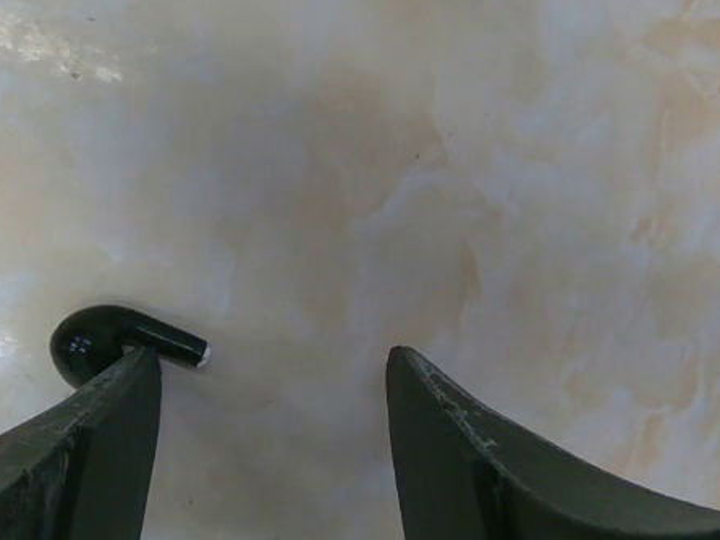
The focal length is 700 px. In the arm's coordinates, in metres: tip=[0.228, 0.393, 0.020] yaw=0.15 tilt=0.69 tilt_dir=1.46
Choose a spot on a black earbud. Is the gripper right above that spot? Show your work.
Black earbud: pixel (105, 329)
Where the gripper would land: (264, 357)
Offset right in the image ≈ -0.034 m
Offset up in the image ≈ 0.008 m
Image right, in the arm's axes = (cos(yaw), sin(yaw)) = (cos(0.15), sin(0.15)) = (0.989, 0.149)
Image up, in the arm's axes = (-sin(yaw), cos(yaw)) = (-0.149, 0.989)
Move = offset right × image right + offset up × image up = -0.034 × (0.989, 0.149) + 0.008 × (-0.149, 0.989) = (-0.035, 0.003) m
Goal = tip + move = (0.228, 0.393) + (-0.035, 0.003) = (0.193, 0.396) m
Distance to move = √((-0.035)² + 0.003²) = 0.035 m
Lined up (within 0.02 m)? 0.035 ≥ 0.02, so no
